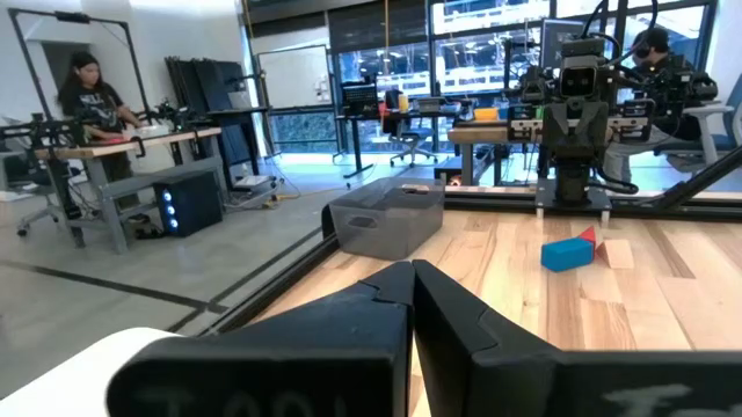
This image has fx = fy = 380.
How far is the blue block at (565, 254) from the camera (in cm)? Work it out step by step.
Real size: about 7.3 cm
Edges: (542, 259), (593, 249)
Apparent size = sqrt((593 - 542)^2 + (259 - 249)^2) = 52 px
Distance = focal length * real size / apparent size = 380 * 7.3 / 52 = 53.3 cm
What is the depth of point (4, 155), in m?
3.47
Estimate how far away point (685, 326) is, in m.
0.38
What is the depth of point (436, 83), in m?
4.61
